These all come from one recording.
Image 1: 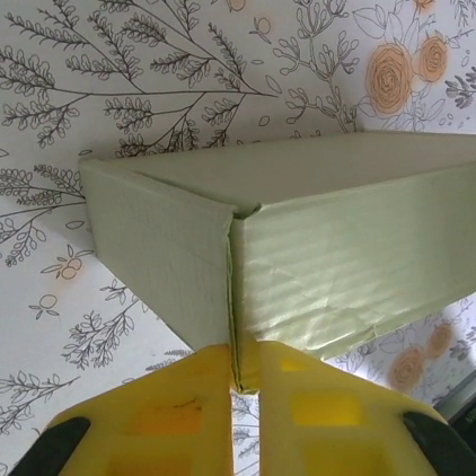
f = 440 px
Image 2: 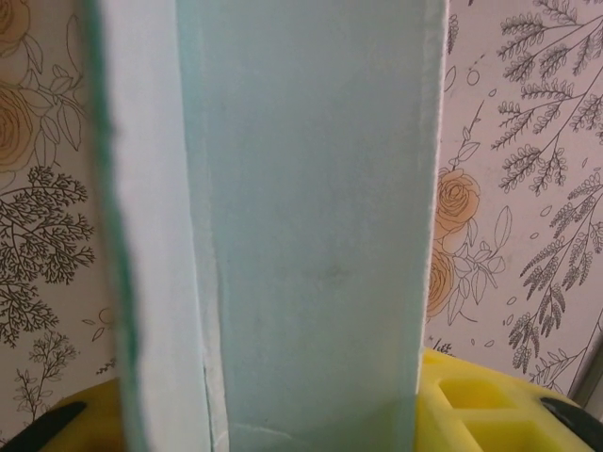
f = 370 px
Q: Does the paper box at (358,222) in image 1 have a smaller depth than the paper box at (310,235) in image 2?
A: No.
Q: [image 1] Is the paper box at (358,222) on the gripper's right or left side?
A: right
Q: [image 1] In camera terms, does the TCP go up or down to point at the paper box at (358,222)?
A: up
